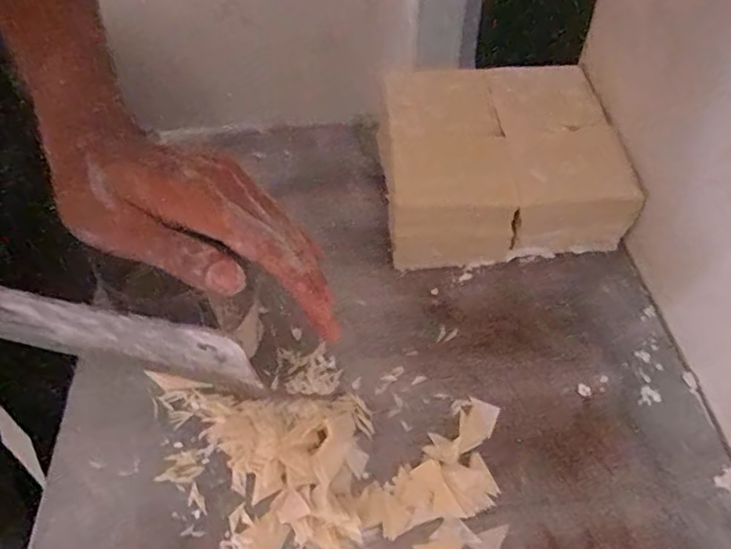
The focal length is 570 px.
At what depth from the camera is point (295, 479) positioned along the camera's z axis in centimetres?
31.1

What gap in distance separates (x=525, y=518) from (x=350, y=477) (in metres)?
0.098

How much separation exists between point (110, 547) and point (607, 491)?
269 mm

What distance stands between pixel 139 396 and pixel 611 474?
28.1 centimetres

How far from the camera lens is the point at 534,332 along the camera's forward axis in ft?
1.253

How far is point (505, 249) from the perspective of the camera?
1.349 ft

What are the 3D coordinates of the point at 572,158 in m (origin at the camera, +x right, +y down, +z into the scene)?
(0.149, -0.083, 0.410)

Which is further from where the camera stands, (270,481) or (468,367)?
(468,367)

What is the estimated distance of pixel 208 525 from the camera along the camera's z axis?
30.3 centimetres

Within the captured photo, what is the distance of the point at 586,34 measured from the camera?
1.494ft

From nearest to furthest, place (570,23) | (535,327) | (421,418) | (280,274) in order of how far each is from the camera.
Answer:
(280,274) < (421,418) < (535,327) < (570,23)

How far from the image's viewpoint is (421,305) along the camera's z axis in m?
0.398

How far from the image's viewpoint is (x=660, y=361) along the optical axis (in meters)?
0.356

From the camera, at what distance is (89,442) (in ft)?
1.073

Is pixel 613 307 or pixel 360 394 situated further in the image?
pixel 613 307

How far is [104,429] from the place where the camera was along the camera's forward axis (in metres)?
0.332

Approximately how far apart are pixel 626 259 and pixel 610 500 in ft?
0.593

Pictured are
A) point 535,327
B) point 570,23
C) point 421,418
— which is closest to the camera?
point 421,418

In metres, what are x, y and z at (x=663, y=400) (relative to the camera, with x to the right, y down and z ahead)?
(0.180, 0.077, 0.341)

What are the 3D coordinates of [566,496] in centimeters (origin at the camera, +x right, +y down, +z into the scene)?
(11.1, 12.4, 31.2)

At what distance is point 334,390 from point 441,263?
12.8 cm

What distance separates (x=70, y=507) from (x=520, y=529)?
24.2 cm
